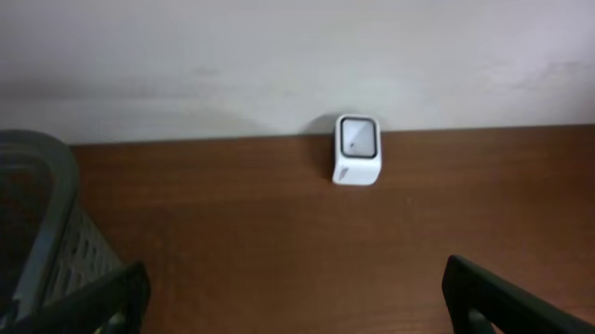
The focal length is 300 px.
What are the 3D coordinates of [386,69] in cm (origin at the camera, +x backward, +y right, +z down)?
(-55.3, 16.1, -18.1)

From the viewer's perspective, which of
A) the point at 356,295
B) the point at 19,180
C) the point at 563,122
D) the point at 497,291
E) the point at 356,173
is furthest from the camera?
the point at 563,122

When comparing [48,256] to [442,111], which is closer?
[48,256]

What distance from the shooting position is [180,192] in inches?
22.45

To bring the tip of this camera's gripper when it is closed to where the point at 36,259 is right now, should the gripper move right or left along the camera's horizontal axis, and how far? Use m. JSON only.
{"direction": "left", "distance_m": 0.190}

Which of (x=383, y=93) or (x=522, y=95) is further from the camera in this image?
(x=522, y=95)

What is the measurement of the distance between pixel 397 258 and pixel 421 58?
14.27 inches

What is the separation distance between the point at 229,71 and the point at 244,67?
0.089 feet

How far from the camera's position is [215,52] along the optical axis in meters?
0.48

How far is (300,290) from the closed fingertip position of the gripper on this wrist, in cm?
43.3

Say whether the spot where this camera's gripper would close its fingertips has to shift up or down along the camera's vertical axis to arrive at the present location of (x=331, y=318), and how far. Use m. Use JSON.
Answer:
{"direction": "down", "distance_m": 0.205}

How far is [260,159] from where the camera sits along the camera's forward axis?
630 mm

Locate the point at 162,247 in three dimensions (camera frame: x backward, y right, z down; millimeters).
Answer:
(-511, -232, 136)

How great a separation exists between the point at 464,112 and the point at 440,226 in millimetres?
283

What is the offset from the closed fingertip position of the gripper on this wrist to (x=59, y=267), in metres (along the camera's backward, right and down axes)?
(-0.153, -0.197, 0.050)

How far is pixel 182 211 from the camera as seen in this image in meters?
0.55

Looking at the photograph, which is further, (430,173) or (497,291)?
(430,173)

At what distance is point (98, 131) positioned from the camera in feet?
1.95

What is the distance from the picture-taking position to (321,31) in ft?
1.55

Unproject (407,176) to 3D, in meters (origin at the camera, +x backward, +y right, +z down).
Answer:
(-0.641, 0.232, 0.020)

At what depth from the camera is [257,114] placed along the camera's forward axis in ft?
2.00

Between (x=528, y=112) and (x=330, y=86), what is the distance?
514mm

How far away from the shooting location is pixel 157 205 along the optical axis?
1.810 ft

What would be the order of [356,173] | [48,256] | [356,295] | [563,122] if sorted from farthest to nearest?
1. [563,122]
2. [356,173]
3. [356,295]
4. [48,256]

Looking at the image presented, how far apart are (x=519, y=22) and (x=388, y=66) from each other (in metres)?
0.22

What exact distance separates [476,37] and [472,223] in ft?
1.14

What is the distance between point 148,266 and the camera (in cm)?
49.1
